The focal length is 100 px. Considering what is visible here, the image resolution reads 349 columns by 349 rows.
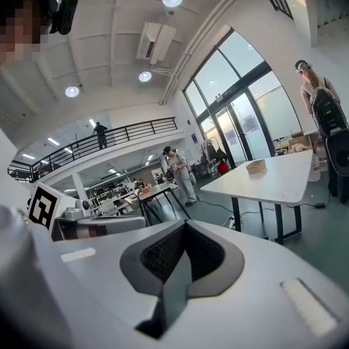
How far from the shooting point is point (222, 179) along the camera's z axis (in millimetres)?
804

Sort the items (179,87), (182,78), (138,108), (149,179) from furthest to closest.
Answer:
(149,179), (138,108), (179,87), (182,78)

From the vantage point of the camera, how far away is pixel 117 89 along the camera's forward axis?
151.40 inches

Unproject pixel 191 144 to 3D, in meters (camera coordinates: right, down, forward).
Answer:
(0.823, -1.435, 4.797)

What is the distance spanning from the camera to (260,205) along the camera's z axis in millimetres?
869

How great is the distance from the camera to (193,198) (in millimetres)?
2366

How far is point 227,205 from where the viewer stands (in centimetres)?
167.3

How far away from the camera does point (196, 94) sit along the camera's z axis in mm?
3726

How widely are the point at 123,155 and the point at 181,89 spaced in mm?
4121

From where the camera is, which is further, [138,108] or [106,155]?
[138,108]

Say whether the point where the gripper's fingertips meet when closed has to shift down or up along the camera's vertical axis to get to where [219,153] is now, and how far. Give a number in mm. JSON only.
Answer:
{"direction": "up", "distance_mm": 807}

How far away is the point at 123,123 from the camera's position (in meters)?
4.33

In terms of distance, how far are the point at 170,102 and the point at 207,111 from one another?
8.459 ft

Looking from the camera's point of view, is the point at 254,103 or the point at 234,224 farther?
the point at 254,103

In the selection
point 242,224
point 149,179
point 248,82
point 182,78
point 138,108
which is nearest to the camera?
point 242,224

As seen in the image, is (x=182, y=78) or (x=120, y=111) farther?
(x=120, y=111)

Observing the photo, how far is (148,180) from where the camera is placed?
7.79m

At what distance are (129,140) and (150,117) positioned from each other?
1.61 metres

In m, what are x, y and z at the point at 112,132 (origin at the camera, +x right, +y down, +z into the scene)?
(-2.848, -1.849, 4.170)

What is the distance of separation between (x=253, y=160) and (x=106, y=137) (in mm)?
5879

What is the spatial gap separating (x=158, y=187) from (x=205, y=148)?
2768mm

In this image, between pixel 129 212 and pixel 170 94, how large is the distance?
6.00 meters

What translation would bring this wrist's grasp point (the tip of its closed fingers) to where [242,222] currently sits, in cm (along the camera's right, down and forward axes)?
(85.3, 59.5, 98.7)

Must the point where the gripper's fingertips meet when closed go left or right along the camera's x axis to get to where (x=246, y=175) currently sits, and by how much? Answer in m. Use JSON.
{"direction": "right", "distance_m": 0.527}

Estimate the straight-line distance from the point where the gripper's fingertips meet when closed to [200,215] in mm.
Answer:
1883

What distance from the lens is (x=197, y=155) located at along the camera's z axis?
473.6 cm

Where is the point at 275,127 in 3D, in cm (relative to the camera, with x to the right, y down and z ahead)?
(263.6, -125.8, 180.7)
